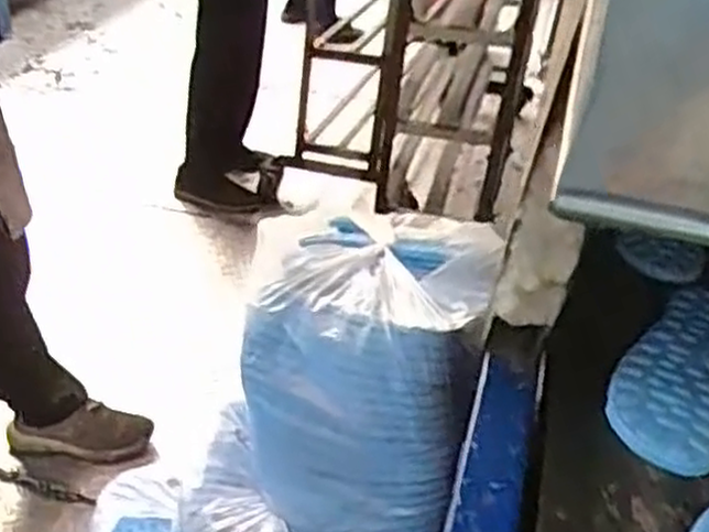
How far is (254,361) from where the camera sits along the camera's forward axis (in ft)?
2.853

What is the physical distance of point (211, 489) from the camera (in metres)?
0.894

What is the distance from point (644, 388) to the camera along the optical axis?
25.35 inches

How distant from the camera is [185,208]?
2.158m

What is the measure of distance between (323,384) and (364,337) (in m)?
0.067

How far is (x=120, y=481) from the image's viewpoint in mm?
1148

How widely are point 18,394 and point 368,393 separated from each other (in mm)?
756

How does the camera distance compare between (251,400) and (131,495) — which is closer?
(251,400)

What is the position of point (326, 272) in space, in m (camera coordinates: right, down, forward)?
(-0.031, 0.007, 0.901)

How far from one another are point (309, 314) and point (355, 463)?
155 millimetres

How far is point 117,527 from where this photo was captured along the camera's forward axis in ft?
3.516

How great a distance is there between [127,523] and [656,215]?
97.5 centimetres

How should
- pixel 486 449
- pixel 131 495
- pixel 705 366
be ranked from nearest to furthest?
pixel 486 449 < pixel 705 366 < pixel 131 495

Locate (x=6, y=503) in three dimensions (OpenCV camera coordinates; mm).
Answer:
(-573, 392, 1326)

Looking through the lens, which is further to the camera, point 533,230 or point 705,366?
point 705,366

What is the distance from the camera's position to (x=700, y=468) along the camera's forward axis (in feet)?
1.939

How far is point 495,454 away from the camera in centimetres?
57.5

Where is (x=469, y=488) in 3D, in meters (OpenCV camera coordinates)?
(0.073, 0.142, 0.545)

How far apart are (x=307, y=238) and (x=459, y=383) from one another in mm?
288

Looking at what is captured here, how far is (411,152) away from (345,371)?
1488 millimetres

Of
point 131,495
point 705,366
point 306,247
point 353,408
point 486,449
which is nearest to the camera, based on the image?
point 486,449

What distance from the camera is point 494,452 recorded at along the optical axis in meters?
0.578

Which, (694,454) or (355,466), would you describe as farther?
(355,466)
